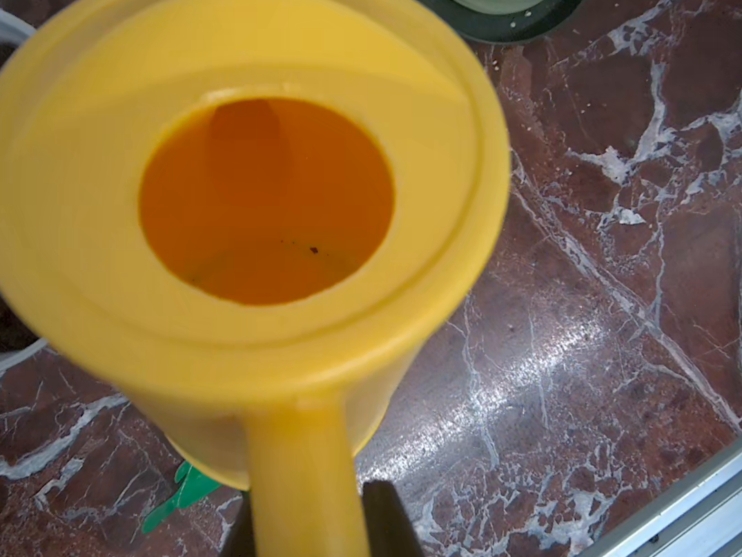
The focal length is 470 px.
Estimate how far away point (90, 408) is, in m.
0.283
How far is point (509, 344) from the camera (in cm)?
29.5
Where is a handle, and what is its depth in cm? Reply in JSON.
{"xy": [311, 542], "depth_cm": 5.6}
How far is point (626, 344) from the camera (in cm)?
29.8
